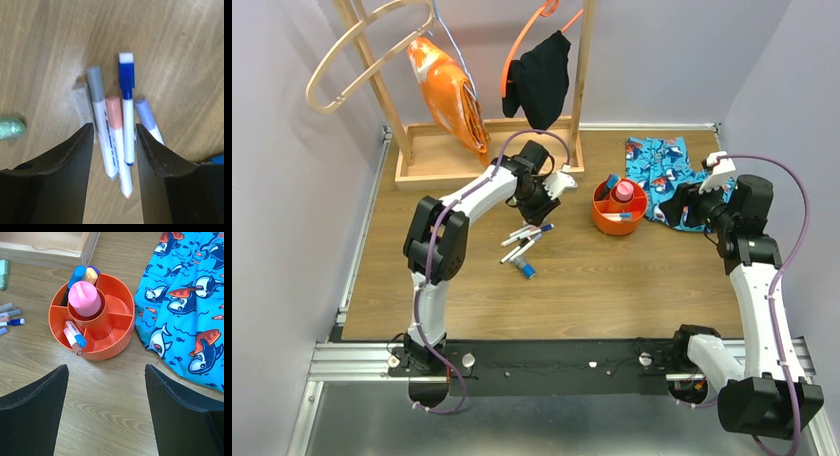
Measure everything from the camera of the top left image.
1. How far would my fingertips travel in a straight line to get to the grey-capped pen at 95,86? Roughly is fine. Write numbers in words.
forty-four millimetres
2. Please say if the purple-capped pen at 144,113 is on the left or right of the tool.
right
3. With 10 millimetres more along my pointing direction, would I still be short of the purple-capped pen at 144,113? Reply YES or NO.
YES
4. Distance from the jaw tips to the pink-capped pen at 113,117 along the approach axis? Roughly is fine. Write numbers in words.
twenty-eight millimetres
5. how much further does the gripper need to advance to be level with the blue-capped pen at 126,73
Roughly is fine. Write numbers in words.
forty-seven millimetres
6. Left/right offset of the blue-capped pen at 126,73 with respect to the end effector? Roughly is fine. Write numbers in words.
right: nine millimetres
